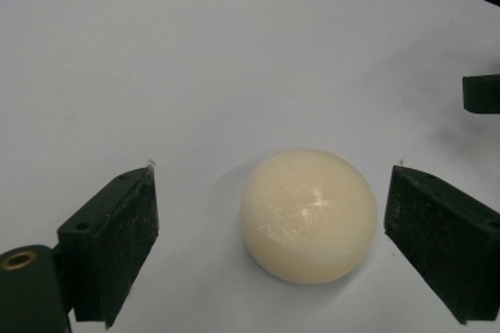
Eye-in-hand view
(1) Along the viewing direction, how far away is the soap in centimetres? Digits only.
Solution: 13.8
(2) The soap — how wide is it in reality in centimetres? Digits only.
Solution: 6.4
